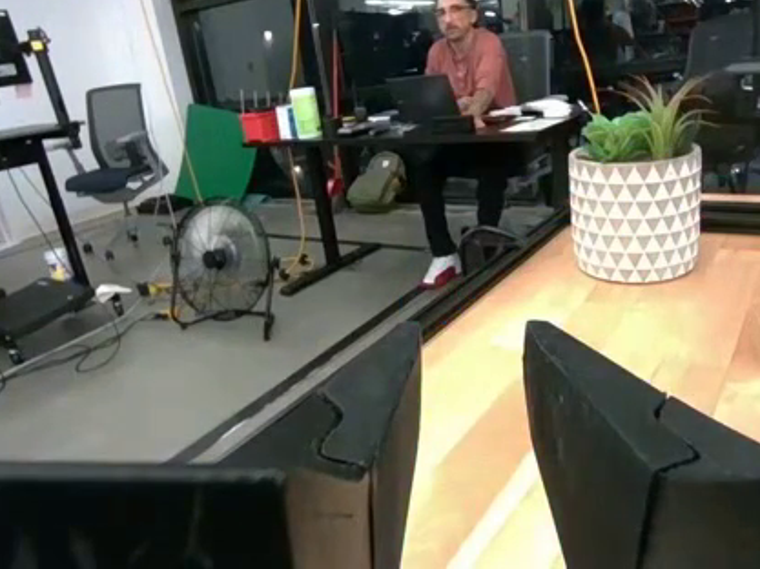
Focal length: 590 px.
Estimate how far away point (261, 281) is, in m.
2.566
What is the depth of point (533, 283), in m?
0.641
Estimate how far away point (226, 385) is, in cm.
214.6
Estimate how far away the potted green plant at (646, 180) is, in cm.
57.2
